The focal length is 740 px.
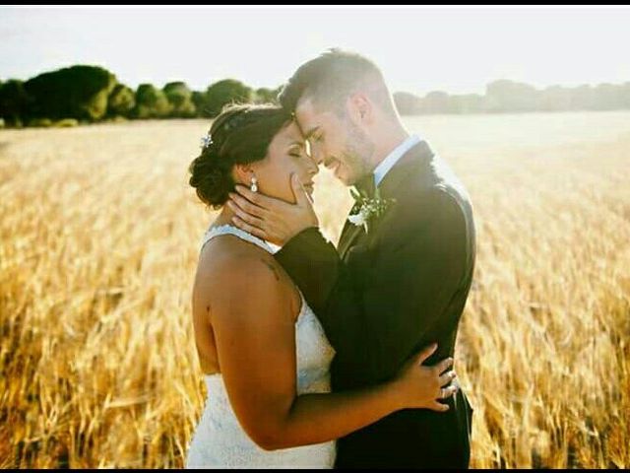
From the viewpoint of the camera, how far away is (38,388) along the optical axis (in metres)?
4.30

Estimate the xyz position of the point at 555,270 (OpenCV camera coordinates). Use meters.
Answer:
(1.96, 0.28, 6.05)

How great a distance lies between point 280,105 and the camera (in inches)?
98.9

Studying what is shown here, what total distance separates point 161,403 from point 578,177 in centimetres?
1252

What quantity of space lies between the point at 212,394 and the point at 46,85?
193 feet

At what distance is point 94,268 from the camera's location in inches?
249

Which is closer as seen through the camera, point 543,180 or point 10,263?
point 10,263

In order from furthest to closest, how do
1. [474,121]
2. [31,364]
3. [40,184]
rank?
1. [474,121]
2. [40,184]
3. [31,364]

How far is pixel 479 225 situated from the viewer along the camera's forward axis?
9344 millimetres

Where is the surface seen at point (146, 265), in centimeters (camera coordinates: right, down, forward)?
(-144, 25, 634)

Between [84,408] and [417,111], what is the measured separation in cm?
5360

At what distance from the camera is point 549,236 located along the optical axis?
742cm

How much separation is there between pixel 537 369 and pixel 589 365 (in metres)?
0.31

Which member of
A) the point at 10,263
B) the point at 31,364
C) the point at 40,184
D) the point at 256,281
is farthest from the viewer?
the point at 40,184

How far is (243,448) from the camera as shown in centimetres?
245

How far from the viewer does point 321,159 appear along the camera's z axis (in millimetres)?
2609

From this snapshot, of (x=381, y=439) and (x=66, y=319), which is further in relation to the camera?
(x=66, y=319)

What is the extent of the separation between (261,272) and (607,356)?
9.31 feet

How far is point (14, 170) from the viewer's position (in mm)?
17469

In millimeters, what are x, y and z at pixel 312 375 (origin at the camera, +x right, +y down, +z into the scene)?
(-8, 441, 2354)

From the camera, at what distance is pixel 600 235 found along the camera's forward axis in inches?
277

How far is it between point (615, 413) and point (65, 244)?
5.19m

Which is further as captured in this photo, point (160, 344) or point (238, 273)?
point (160, 344)
